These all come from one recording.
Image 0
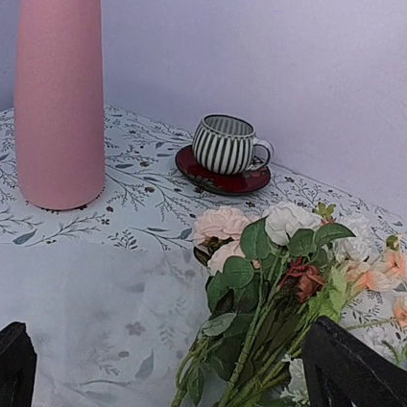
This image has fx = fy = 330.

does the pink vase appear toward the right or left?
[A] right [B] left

B

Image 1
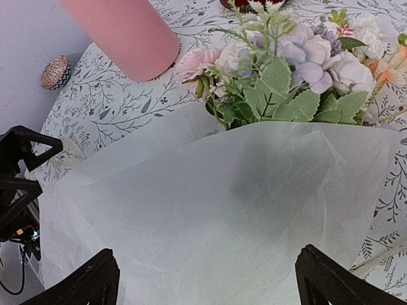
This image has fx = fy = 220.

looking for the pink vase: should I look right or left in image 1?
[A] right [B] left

B

